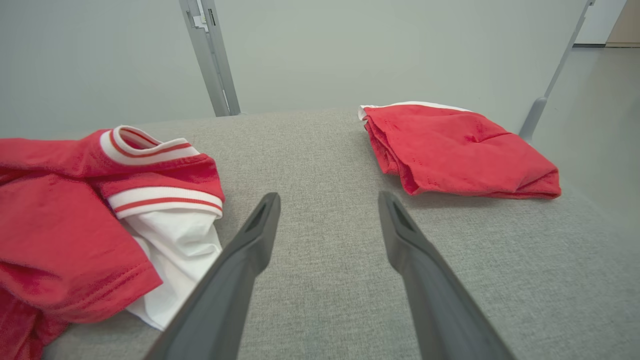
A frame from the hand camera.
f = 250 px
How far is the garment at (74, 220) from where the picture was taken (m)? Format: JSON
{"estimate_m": 0.144}

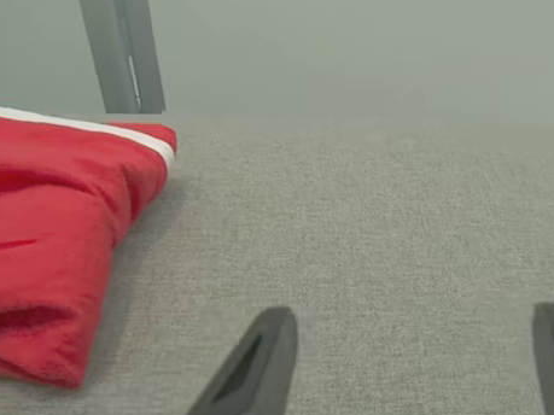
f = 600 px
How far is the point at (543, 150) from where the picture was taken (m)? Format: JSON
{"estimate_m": 0.404}

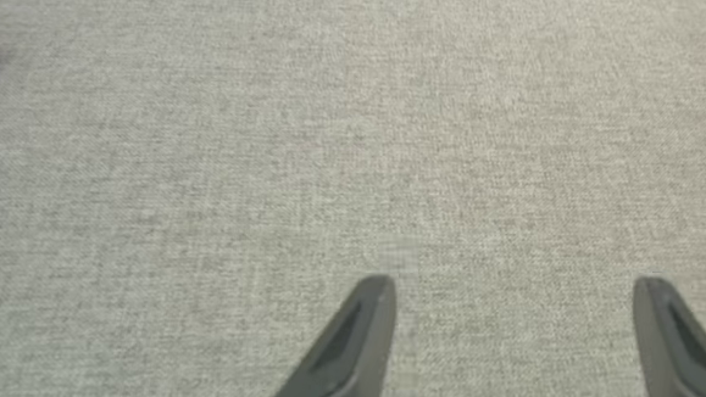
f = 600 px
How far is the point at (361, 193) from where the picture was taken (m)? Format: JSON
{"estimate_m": 0.165}

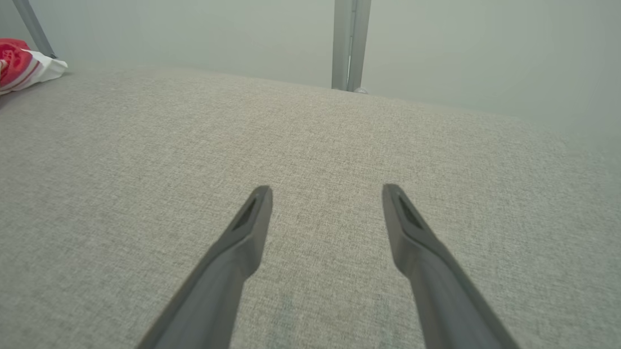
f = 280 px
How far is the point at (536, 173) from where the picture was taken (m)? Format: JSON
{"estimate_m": 0.219}

